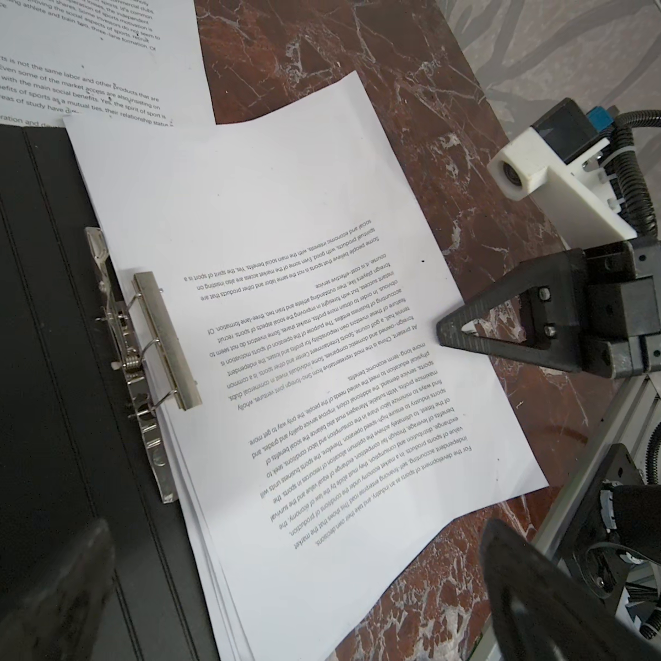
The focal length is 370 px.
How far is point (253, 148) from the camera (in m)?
0.28
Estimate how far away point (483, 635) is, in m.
0.26
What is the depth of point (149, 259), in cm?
21.3
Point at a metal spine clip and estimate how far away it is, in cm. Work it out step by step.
Position in the image: (129, 363)
Edges: (114, 370), (179, 346)
Span in the image = sqrt((179 - 114)^2 + (370 - 346)^2) = 69 px
Real span: about 3.6 cm
Depth = focal length * real span / span in the image = 370 * 3.6 / 69 = 19.3 cm
